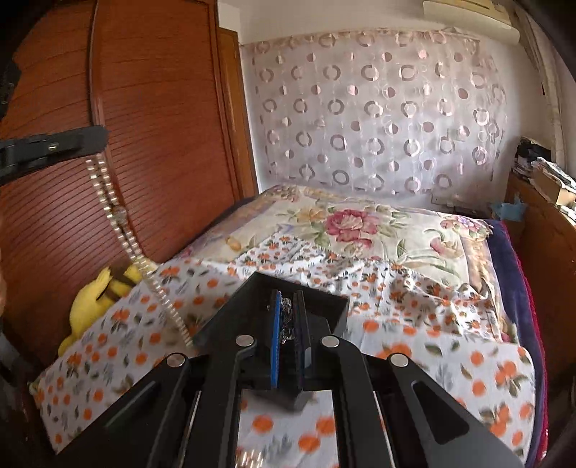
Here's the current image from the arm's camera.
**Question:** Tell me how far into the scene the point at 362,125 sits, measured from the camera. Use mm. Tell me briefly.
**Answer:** It's about 1578mm away.

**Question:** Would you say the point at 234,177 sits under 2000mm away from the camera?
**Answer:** yes

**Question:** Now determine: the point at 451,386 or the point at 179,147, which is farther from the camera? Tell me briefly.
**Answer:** It's the point at 179,147.

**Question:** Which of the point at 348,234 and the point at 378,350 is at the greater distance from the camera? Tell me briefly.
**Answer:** The point at 348,234 sits farther back.

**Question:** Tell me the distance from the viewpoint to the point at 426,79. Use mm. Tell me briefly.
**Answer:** That's 1095mm.

